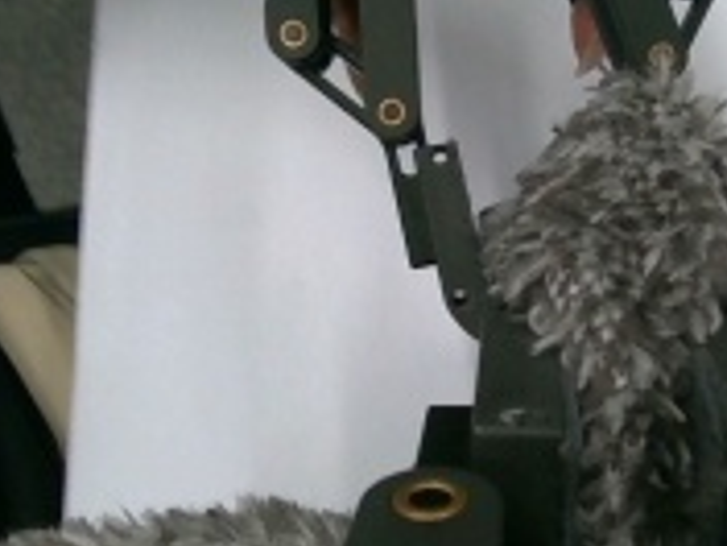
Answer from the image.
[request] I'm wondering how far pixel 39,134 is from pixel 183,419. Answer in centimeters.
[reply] 106.9cm
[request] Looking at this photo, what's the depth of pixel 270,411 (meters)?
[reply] 0.265m
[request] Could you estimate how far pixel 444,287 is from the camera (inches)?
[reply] 6.7in
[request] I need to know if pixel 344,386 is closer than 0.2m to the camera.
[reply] no
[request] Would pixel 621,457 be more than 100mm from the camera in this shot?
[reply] no
